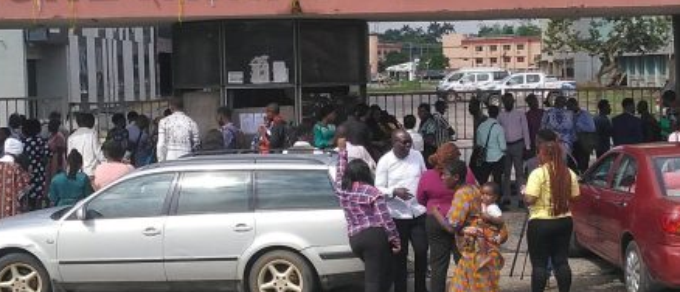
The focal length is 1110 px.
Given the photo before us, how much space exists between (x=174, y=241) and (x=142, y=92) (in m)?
44.2

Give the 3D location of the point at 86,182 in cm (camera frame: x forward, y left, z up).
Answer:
(1137, 258, -37)

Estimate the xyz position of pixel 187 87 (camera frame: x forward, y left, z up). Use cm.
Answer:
(1567, 214, 82)

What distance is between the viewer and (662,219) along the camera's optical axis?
8.92m

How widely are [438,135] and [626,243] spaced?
5.84 metres

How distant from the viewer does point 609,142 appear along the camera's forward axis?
16.7 meters

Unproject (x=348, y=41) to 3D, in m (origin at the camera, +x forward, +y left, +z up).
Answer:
(15.58, -0.12, 1.47)

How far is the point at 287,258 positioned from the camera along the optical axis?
961 centimetres

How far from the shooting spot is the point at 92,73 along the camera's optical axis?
1642 inches

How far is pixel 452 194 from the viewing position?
9.11 metres

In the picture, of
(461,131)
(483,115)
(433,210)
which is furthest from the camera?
(461,131)

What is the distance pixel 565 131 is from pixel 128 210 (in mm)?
8032

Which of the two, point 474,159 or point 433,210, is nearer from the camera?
point 433,210

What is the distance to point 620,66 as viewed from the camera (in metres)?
50.7

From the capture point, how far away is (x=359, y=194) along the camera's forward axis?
345 inches

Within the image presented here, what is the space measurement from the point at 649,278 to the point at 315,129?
18.2 feet

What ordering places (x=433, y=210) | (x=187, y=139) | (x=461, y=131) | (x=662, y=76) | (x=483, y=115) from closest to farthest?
(x=433, y=210) → (x=187, y=139) → (x=483, y=115) → (x=461, y=131) → (x=662, y=76)

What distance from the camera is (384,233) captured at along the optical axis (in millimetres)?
8861

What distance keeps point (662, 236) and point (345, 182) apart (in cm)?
261

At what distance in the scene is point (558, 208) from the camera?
912cm

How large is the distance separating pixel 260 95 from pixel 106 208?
6.06 m

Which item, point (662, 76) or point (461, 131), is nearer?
point (461, 131)

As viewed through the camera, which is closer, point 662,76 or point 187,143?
point 187,143
